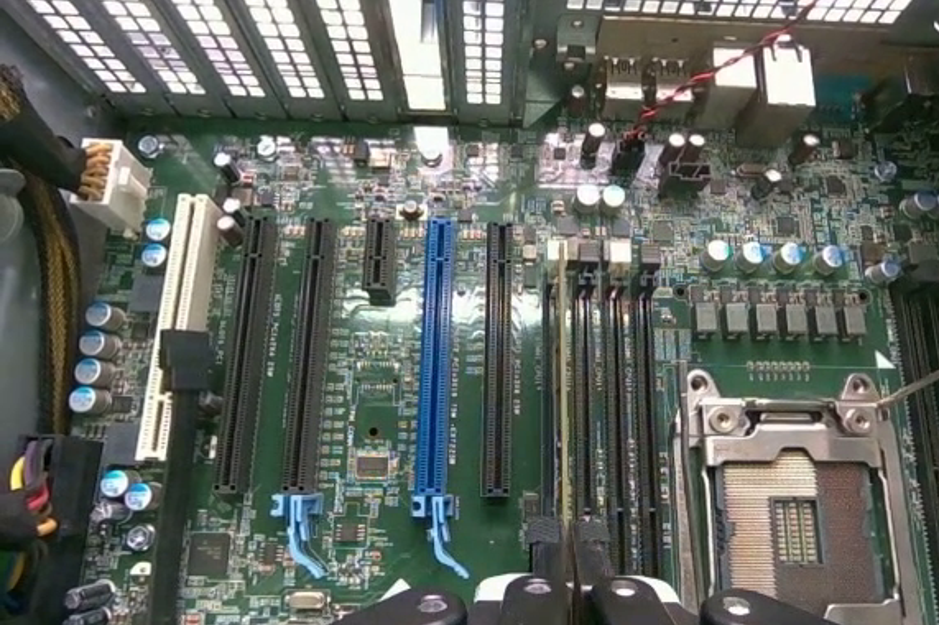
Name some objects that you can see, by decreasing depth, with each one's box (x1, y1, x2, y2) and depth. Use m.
1. black memory slot: [541, 283, 559, 516], 0.219 m
2. black expansion slot: [362, 219, 398, 306], 0.218 m
3. black expansion slot: [281, 220, 337, 493], 0.217 m
4. black memory slot: [602, 286, 636, 574], 0.213 m
5. black expansion slot: [480, 224, 513, 498], 0.213 m
6. black expansion slot: [214, 217, 278, 495], 0.211 m
7. white power connector: [71, 138, 153, 234], 0.209 m
8. black memory slot: [633, 286, 663, 577], 0.209 m
9. black memory slot: [571, 285, 595, 516], 0.206 m
10. blue expansion slot: [411, 219, 469, 579], 0.196 m
11. black cable: [18, 174, 81, 436], 0.191 m

